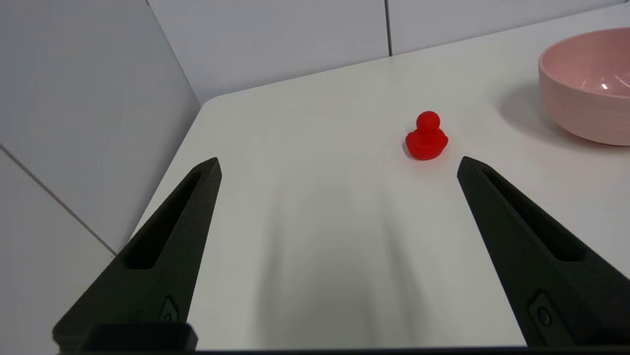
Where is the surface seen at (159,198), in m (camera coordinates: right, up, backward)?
(-0.210, -0.022, -0.414)

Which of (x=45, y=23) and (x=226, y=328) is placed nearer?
(x=226, y=328)

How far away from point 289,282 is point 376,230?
0.299 ft

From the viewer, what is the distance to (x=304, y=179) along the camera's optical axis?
37.5cm

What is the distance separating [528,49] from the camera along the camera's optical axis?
0.49 meters

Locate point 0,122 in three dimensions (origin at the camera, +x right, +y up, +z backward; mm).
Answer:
(-260, 49, -257)

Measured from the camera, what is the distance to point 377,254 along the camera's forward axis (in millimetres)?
274

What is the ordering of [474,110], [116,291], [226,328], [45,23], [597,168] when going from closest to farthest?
[116,291], [226,328], [597,168], [45,23], [474,110]

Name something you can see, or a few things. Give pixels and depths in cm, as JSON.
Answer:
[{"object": "pink bowl", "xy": [585, 93], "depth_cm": 26.1}, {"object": "duck", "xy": [425, 136], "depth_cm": 34.2}]

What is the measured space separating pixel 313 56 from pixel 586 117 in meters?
0.44

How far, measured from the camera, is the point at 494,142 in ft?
1.14

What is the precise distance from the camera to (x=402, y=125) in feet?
1.35

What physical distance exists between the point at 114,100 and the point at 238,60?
26.5 cm

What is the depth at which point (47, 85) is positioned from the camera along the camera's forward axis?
1.004 feet

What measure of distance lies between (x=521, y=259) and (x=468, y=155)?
0.931 feet

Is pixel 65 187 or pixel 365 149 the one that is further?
pixel 365 149

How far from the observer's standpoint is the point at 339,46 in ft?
1.93

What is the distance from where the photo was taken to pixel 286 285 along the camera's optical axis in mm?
272
